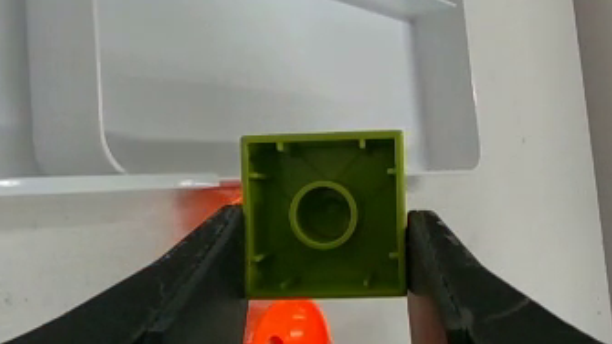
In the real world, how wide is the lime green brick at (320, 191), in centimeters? 3.2 centimeters.
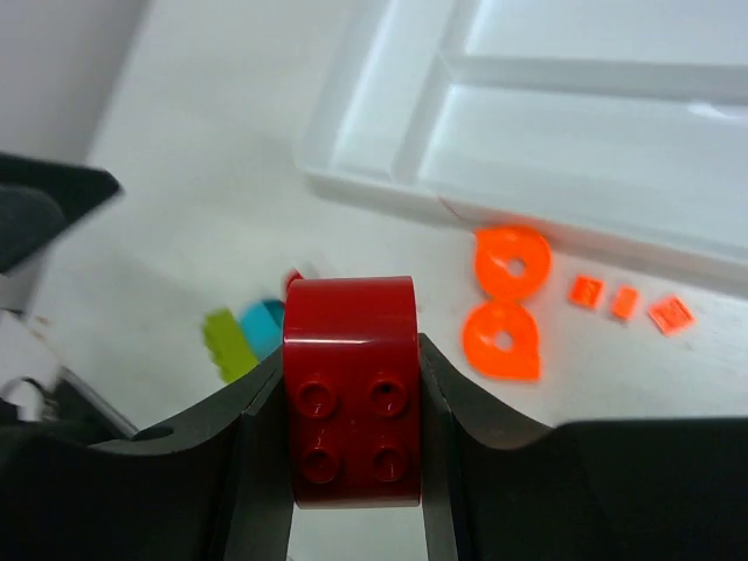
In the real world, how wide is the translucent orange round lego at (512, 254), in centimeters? 4.6 centimeters.
